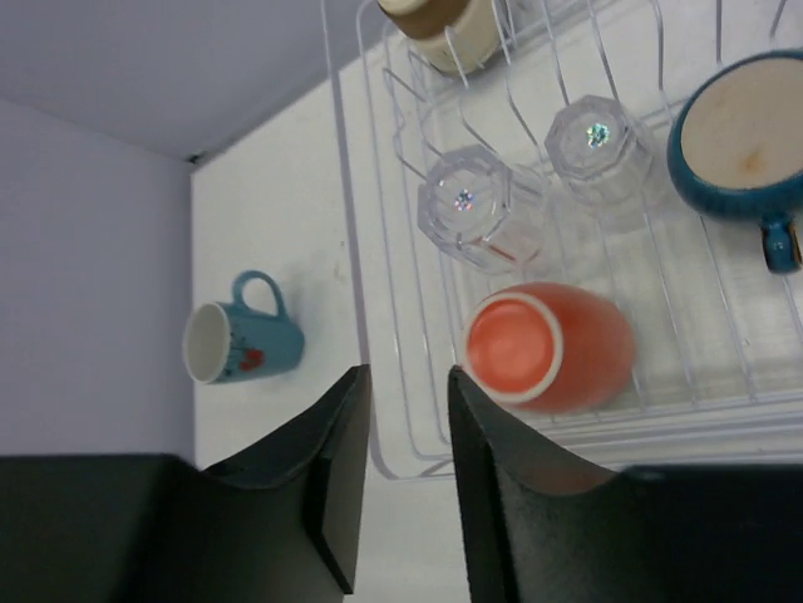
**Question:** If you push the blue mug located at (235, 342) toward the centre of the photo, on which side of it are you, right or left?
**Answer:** left

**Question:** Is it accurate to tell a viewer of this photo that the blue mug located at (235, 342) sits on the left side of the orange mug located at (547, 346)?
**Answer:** yes

